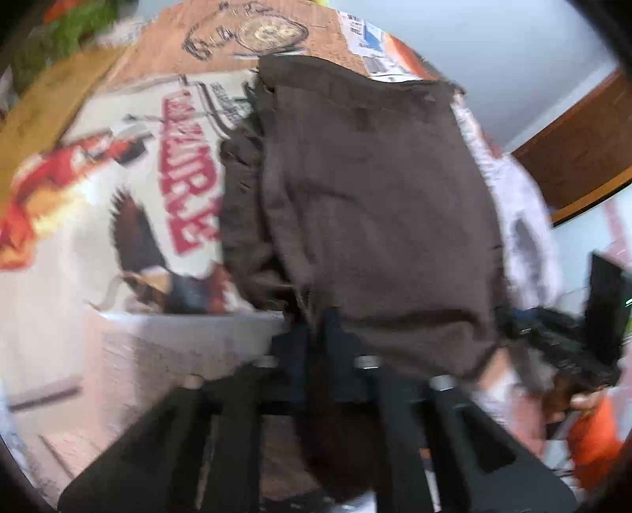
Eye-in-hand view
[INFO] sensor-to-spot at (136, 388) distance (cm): 8.8
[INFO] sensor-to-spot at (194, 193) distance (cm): 12.9
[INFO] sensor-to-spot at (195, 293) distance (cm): 11.7
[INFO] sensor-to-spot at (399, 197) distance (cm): 15.3
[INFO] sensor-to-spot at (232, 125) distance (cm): 18.7
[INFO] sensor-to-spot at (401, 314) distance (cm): 13.1
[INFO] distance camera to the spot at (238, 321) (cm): 11.9
